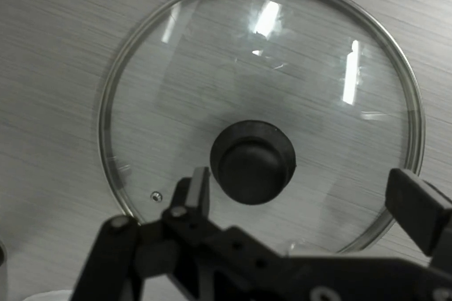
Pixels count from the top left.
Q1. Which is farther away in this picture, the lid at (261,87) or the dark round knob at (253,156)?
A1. The lid.

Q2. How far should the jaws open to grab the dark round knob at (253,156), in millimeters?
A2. 56 mm.

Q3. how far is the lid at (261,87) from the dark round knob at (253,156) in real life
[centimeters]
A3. 6.7 cm.

